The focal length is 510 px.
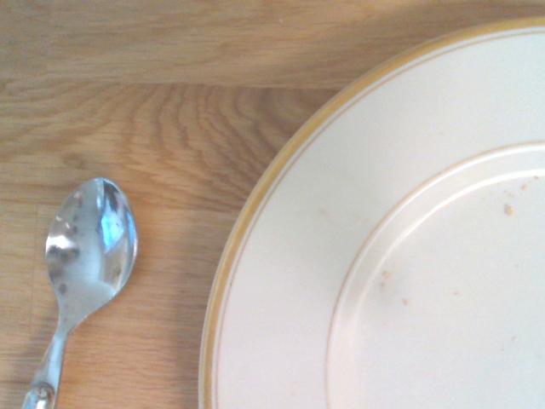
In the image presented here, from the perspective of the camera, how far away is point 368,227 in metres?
0.195

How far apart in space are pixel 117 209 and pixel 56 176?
0.033 metres

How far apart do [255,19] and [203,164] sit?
6.3 centimetres

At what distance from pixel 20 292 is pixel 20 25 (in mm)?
108

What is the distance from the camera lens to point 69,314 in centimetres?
19.7

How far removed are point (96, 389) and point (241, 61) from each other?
0.144 m

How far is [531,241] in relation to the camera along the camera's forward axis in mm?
201

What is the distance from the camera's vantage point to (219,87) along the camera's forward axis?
8.33 inches

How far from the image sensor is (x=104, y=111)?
211 millimetres

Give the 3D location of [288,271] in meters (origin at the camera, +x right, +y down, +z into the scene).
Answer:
(0.005, 0.026, 0.190)

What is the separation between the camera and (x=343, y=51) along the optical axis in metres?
0.212

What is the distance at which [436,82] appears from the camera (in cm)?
18.9

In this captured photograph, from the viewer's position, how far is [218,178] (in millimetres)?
210

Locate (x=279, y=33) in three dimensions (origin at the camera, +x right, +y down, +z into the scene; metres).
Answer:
(0.002, -0.068, 0.213)

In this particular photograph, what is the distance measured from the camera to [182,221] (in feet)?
0.687

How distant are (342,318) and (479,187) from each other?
73 millimetres

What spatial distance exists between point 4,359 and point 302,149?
0.144m

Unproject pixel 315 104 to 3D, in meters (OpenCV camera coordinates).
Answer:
(0.017, -0.039, 0.211)
